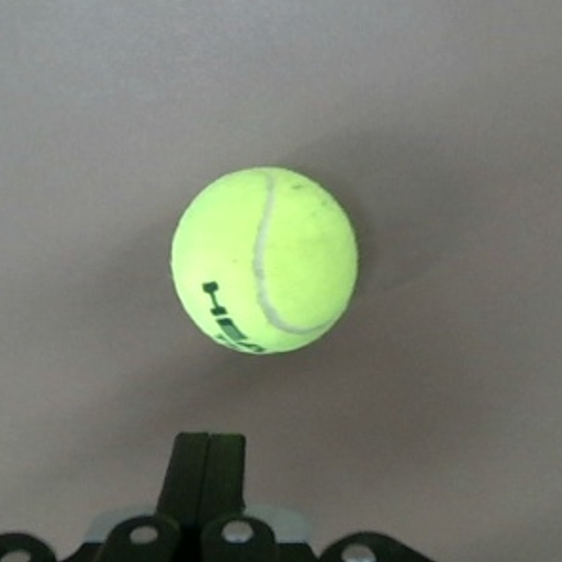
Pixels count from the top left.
How about the tennis ball, does it exceed 2 inches across?
yes
